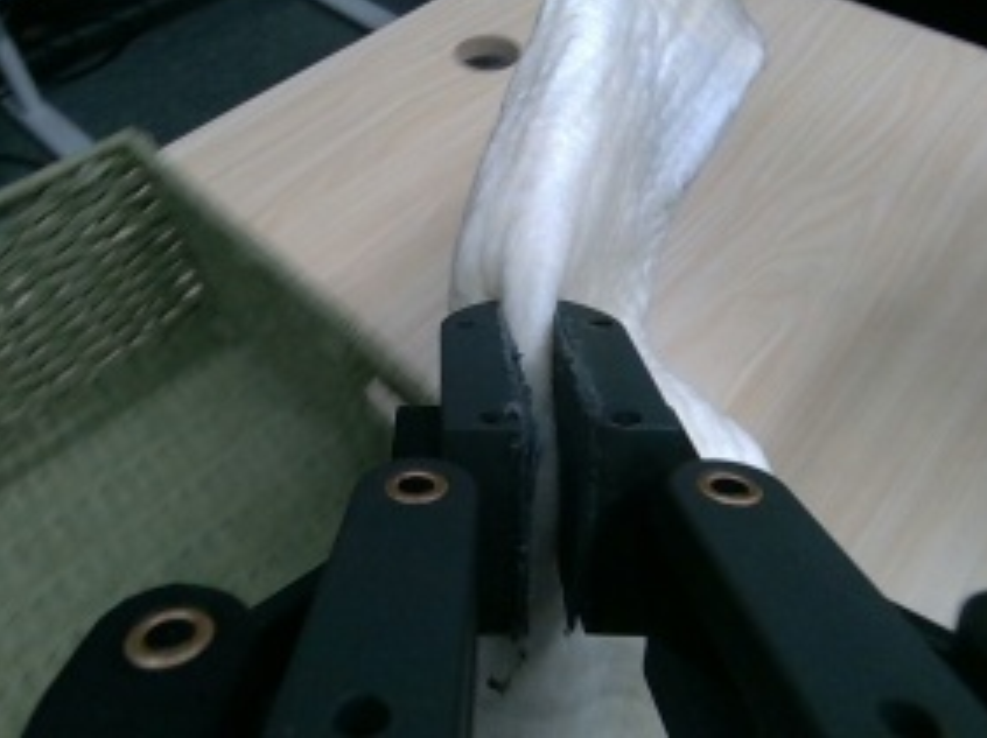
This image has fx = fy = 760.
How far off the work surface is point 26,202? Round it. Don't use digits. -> Eleven centimetres
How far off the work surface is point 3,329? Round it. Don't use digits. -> Six centimetres
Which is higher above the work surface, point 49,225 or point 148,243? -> Point 49,225
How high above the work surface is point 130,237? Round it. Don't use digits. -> Seven centimetres
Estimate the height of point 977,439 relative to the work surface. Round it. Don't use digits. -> Zero centimetres
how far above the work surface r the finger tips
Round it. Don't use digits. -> Twenty-two centimetres
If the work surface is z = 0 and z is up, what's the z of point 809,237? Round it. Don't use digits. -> Zero centimetres
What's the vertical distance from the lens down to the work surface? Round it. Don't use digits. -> Thirty-two centimetres
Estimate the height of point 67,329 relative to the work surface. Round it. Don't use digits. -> Four centimetres
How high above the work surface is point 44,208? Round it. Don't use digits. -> Ten centimetres
